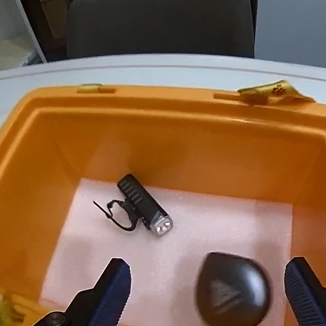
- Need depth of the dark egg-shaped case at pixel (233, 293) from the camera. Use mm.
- 187 mm
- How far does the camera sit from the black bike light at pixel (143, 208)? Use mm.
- 278 mm
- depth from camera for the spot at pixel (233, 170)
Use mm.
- 257 mm
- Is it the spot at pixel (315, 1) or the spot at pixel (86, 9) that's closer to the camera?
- The spot at pixel (86, 9)
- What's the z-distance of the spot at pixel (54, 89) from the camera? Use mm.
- 251 mm
